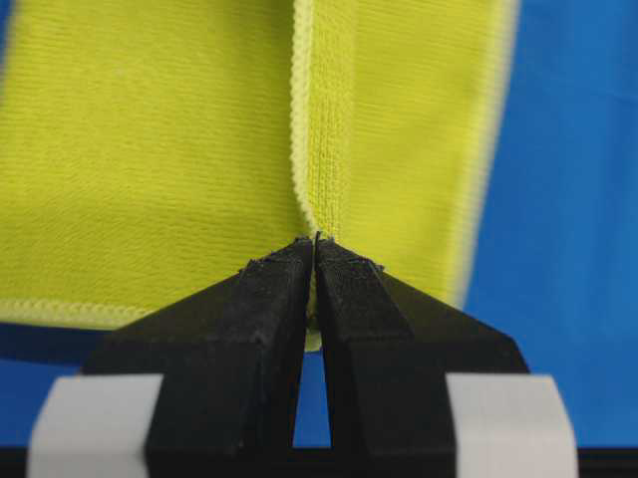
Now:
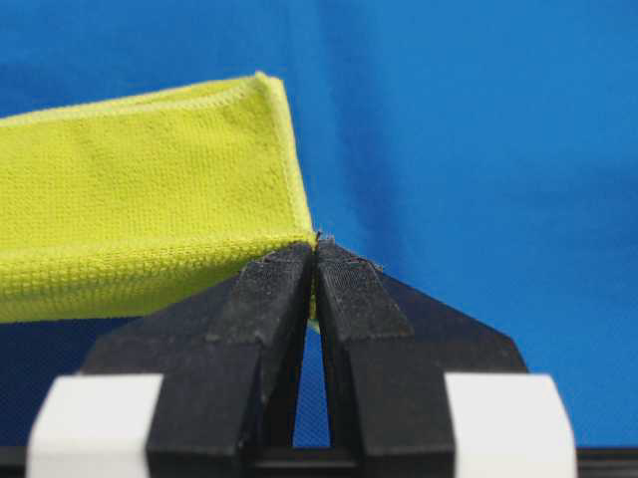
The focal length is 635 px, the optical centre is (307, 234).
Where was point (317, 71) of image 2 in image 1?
out of view
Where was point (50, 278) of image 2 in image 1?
out of view
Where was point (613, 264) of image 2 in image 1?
out of view
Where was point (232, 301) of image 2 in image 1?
on the gripper
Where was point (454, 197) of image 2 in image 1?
out of view
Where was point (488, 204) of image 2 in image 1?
out of view
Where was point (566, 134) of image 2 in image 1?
out of view
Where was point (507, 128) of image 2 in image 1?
out of view
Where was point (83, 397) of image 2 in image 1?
on the gripper
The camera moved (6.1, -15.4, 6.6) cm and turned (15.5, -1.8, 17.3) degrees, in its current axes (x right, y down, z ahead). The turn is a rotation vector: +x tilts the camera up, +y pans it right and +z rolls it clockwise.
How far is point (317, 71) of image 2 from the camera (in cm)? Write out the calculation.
Match in image 1: out of view, so can't triangulate
Depth ~ 19.0 cm
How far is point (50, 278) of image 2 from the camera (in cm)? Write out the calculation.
Match in image 1: out of view, so can't triangulate
Depth ~ 14.6 cm
